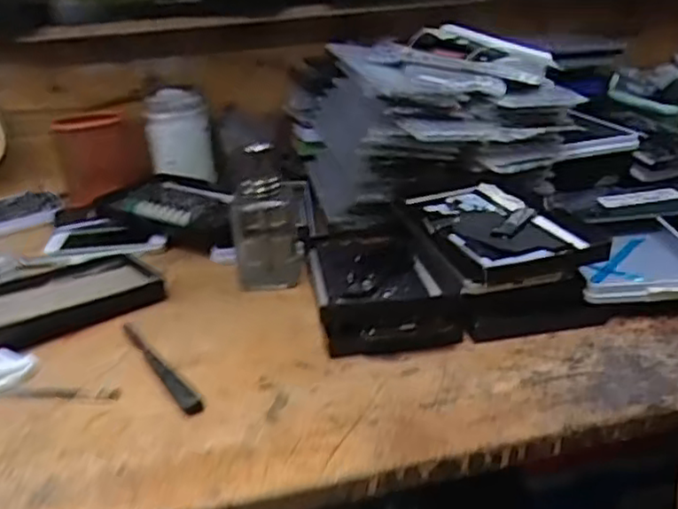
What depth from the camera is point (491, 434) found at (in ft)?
1.33

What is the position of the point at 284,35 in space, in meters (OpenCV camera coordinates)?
(-0.061, -0.243, 0.752)

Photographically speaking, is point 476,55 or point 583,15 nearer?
point 476,55

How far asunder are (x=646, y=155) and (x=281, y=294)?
1.280 feet

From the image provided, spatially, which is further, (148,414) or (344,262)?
(344,262)

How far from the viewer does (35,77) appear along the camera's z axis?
0.73 metres

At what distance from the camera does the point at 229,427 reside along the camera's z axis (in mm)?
422

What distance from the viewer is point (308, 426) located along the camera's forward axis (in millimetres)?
422

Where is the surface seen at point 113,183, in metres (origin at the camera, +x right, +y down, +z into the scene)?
(-0.274, -0.086, 0.808)

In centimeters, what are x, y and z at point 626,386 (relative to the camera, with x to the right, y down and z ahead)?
(18.4, 8.5, 43.7)

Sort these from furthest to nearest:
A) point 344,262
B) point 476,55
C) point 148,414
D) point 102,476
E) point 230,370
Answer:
point 476,55 → point 344,262 → point 230,370 → point 148,414 → point 102,476

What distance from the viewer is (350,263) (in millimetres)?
567

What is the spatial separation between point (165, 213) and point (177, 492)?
1.091ft

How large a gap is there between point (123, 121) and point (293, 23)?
22.1cm

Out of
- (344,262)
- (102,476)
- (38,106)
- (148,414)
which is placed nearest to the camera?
(102,476)

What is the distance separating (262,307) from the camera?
55.6cm

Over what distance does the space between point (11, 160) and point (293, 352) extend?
1.566 feet

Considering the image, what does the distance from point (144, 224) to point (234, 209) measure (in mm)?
156

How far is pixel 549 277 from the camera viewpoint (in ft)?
1.59

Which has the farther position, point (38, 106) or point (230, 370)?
point (38, 106)

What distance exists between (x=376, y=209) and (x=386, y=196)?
0.02m

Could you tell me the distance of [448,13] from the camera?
77.9cm

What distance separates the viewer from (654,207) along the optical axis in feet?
1.98
